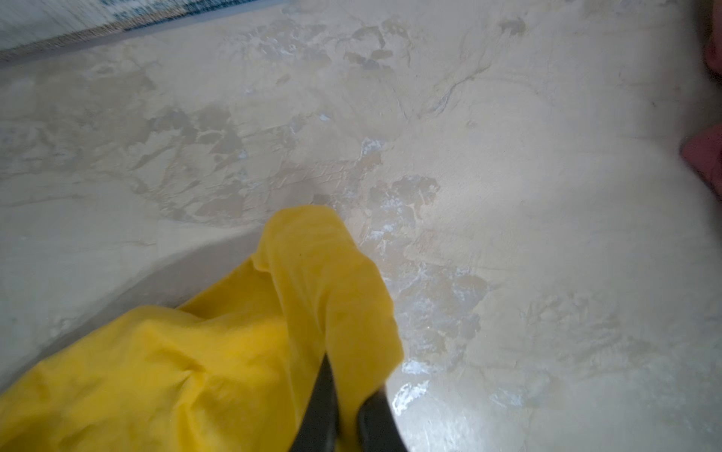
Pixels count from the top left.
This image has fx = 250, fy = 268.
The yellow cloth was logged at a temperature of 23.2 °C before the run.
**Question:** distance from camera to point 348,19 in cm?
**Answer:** 23.2

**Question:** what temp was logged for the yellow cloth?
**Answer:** The yellow cloth was logged at 23.2 °C.

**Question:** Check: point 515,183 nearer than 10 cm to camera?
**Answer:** No.

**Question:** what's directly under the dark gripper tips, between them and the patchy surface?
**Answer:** the yellow cloth

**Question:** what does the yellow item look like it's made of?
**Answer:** thin, soft fabric

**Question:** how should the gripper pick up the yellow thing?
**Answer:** pinch a raised fold and lift gently

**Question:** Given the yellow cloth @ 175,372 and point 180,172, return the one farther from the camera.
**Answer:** point 180,172

